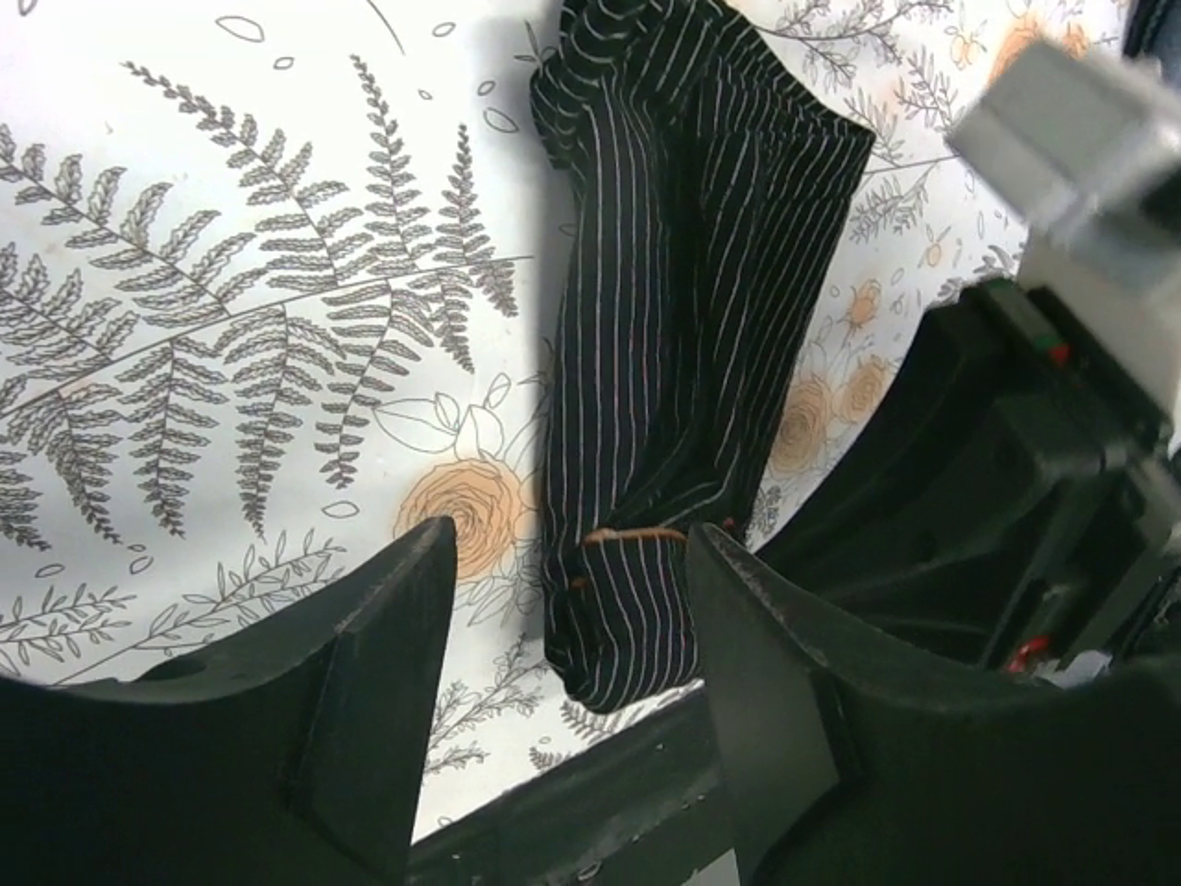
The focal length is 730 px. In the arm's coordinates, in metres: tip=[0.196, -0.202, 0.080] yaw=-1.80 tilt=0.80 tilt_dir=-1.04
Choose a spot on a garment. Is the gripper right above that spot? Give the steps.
Garment: pixel (715, 176)
Spot straight below the gripper: (432, 450)
Gap right in the image ≈ 0.077 m
Gap up in the image ≈ 0.070 m
Image right, in the arm's axes = (cos(yaw), sin(yaw)) = (cos(-1.80), sin(-1.80)) = (-0.227, -0.974)
Image up, in the arm's axes = (-sin(yaw), cos(yaw)) = (0.974, -0.227)
Move = gap right × image right + gap up × image up = 0.077 × (-0.227, -0.974) + 0.070 × (0.974, -0.227) = (0.051, -0.091) m
New position = tip + move = (0.196, -0.202) + (0.051, -0.091) = (0.247, -0.293) m
Distance to move = √(0.051² + (-0.091)²) = 0.104 m
Lined up (within 0.02 m)? 0.104 ≥ 0.02, so no
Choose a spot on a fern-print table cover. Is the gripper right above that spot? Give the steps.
Fern-print table cover: pixel (285, 216)
Spot straight below the gripper: (432, 450)
Gap right in the image ≈ -0.031 m
Gap up in the image ≈ 0.062 m
Image right, in the arm's axes = (cos(yaw), sin(yaw)) = (cos(-1.80), sin(-1.80)) = (-0.227, -0.974)
Image up, in the arm's axes = (-sin(yaw), cos(yaw)) = (0.974, -0.227)
Move = gap right × image right + gap up × image up = -0.031 × (-0.227, -0.974) + 0.062 × (0.974, -0.227) = (0.067, 0.016) m
New position = tip + move = (0.196, -0.202) + (0.067, 0.016) = (0.263, -0.186) m
Distance to move = √(0.067² + 0.016²) = 0.069 m
Lined up (within 0.02 m)? 0.069 ≥ 0.02, so no
